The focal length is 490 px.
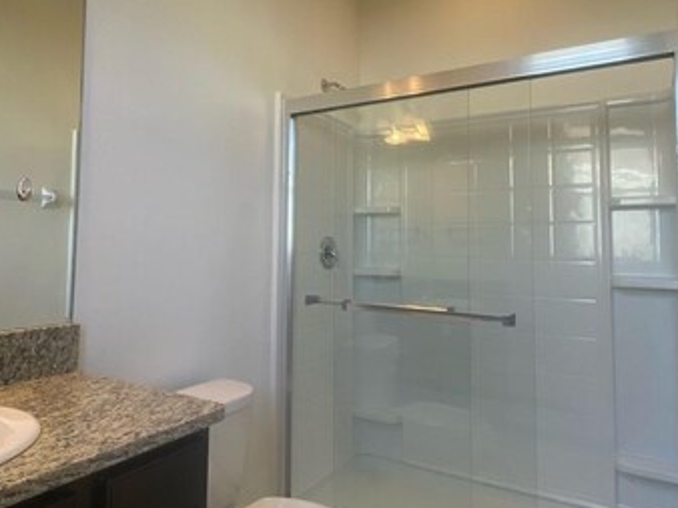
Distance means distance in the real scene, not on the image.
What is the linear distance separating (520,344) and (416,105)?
1149 mm

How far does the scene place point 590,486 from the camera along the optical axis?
224 centimetres

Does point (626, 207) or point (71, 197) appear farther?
point (626, 207)

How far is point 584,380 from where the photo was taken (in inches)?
88.7

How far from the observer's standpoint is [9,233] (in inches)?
45.6

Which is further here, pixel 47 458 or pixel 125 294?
pixel 125 294

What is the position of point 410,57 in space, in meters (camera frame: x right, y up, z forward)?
(0.36, 1.07, 2.60)

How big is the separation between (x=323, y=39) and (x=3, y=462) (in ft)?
7.33

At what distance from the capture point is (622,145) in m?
2.16

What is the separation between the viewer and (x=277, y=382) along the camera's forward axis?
209cm

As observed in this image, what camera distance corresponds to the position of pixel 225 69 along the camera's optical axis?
5.87 ft

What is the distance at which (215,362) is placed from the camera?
178cm

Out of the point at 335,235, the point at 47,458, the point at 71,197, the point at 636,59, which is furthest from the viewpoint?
the point at 335,235

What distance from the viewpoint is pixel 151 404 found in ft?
3.34

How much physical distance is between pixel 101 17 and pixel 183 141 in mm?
452

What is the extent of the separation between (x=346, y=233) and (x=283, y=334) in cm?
62

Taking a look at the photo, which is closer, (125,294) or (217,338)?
(125,294)

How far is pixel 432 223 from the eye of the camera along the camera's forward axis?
2.35 m

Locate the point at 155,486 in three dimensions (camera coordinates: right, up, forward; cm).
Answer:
(-34, -42, 89)

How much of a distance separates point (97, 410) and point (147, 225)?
0.67 m

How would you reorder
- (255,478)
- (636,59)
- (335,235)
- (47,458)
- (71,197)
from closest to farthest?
1. (47,458)
2. (71,197)
3. (636,59)
4. (255,478)
5. (335,235)

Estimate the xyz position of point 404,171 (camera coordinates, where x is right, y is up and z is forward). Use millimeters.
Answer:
(297, 413, 2396)

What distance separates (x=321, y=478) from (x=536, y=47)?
7.33 ft
